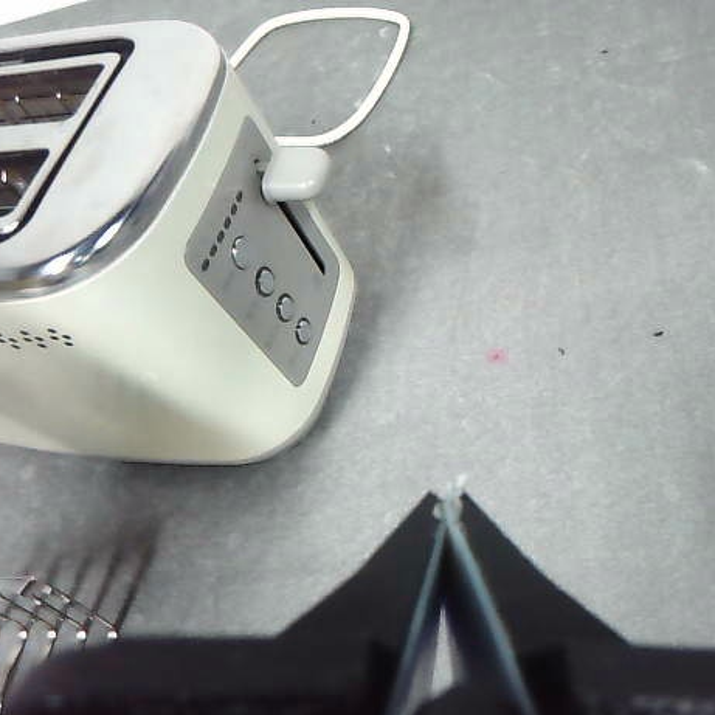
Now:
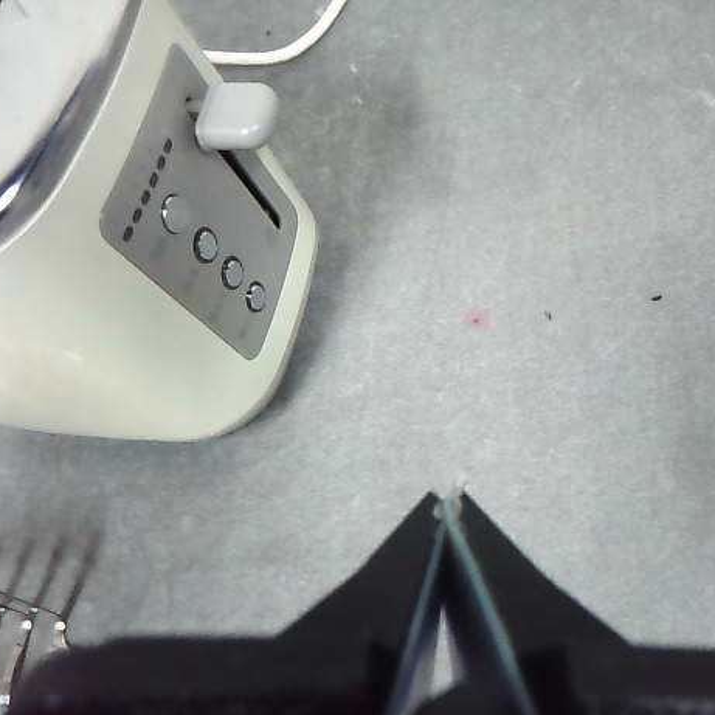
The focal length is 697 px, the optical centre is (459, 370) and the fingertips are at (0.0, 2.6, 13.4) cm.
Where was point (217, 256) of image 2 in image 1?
[274, 292]
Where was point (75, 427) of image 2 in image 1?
[135, 451]
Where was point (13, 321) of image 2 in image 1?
[104, 337]
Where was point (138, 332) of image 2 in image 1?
[207, 352]
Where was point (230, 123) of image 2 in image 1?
[290, 178]
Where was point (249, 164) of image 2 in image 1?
[301, 217]
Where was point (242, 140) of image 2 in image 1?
[300, 192]
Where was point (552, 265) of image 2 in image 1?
[564, 308]
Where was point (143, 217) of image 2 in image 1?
[218, 253]
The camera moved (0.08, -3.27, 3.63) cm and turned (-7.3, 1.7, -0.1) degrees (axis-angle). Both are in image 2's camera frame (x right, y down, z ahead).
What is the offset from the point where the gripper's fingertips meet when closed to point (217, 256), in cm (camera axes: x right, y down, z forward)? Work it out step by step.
Match in image 1: (274, 292)
Lens distortion: small
Without the rotation = (274, 292) rotated by (7.3, -1.7, 0.1) degrees = (247, 199)
Disparity in y = 199 − 256 = -57 px
Pixels from centre = 199 − 370 = -171 px
Depth = (focal length × move down − pixels from centre × move ahead) ÷ disparity = (697 × (-3.27) − (-171) × 3.63) ÷ (-57) = (-2279.19 − (-620.73)) ÷ (-57) = -1658.46 ÷ (-57) = 29.1 cm
Right of the camera = (x − centre x) × depth ÷ focal length = (217 − 459) × 29.1 ÷ 697 = -10.1 cm
Down from the camera = (y − centre y) × depth ÷ focal length = (256 − 370) × 29.1 ÷ 697 = -4.8 cm
Offset = (right, down, depth) − fingertips = (-10.1, -4.8, 29.1) − (0.0, 2.6, 13.4) = (-10.1, -7.4, 15.7) cm
Between the fingers? no
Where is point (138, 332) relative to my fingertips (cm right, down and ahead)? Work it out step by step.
Match in image 1: (207, 352)
Lens distortion: small
Without the rotation = (207, 352) rotated by (7.3, -1.7, 0.1) degrees = (180, 261)
Disparity in y = 261 − 332 = -71 px
Pixels from centre = 261 − 370 = -109 px
Depth = (focal length × move down − pixels from centre × move ahead) ÷ disparity = (697 × (-3.27) − (-109) × 3.63) ÷ (-71) = (-2279.19 − (-395.67)) ÷ (-71) = -1883.52 ÷ (-71) = 26.5 cm
Right of the camera = (x − centre x) × depth ÷ focal length = (138 − 459) × 26.5 ÷ 697 = -12.2 cm
Down from the camera = (y − centre y) × depth ÷ focal length = (332 − 370) × 26.5 ÷ 697 = -1.4 cm
Offset = (right, down, depth) − fingertips = (-12.2, -1.4, 26.5) − (0.0, 2.6, 13.4) = (-12.2, -4.0, 13.1) cm
Between the fingers? no
